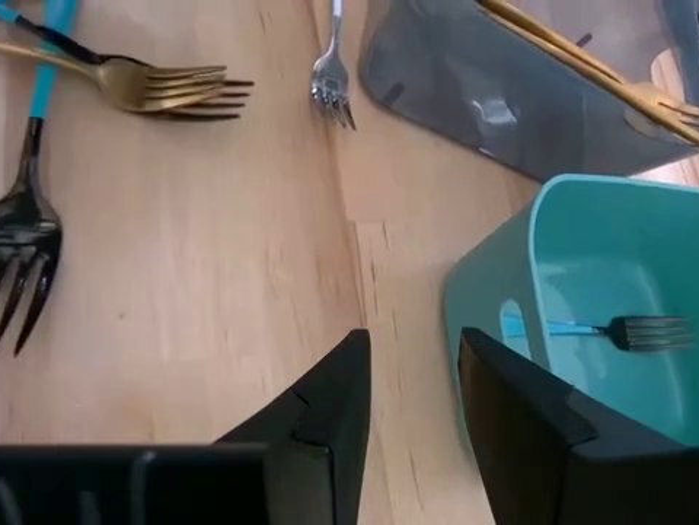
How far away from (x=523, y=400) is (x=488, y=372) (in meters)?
0.014

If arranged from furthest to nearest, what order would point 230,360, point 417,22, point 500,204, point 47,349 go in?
point 500,204, point 417,22, point 230,360, point 47,349

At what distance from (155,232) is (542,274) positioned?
0.212 metres

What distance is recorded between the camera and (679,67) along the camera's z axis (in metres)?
0.285

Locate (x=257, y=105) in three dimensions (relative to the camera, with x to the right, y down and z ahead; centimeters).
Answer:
(-4.5, -7.7, 23.5)

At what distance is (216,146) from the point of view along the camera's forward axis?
220 mm

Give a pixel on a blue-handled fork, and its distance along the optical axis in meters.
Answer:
(612, 331), 0.287 meters

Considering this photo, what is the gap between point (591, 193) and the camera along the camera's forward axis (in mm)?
212

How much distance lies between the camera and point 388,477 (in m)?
0.208

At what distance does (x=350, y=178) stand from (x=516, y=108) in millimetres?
97

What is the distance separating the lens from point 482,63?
0.225m

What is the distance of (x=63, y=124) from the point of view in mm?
196

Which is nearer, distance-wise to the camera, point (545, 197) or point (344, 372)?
point (344, 372)

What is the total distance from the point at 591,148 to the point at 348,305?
17.0cm

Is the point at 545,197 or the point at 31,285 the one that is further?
the point at 545,197

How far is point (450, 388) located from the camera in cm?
23.4

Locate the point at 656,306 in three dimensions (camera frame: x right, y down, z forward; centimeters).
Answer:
(20.8, 3.0, 30.7)

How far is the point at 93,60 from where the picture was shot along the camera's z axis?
206 millimetres
